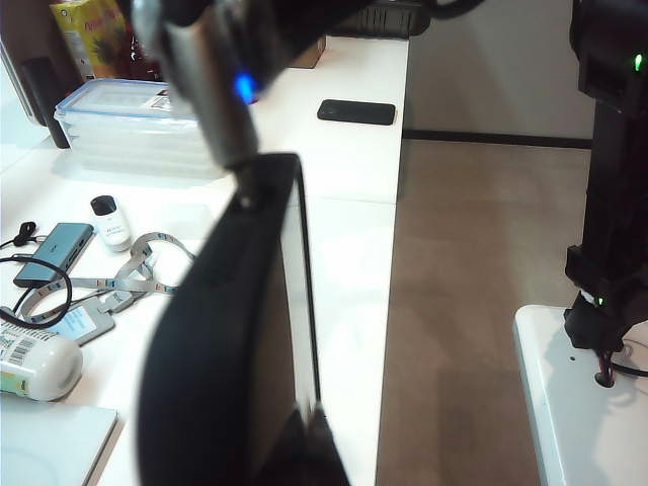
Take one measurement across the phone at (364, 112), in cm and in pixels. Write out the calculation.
Real span ≈ 16.5 cm
Edge pixels: (319, 109), (394, 115)
Span in pixels = √((394 - 319)² + (115 - 109)²) = 75 px
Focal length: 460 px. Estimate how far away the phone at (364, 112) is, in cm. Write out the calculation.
Depth = focal length · real span / span in pixels = 460 · 16.5 / 75 = 101.2 cm
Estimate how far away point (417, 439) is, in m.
1.23
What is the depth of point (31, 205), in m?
0.76
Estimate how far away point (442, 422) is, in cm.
127.1
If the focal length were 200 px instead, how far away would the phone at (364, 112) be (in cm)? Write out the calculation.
Depth = focal length · real span / span in pixels = 200 · 16.5 / 75 = 44.0 cm
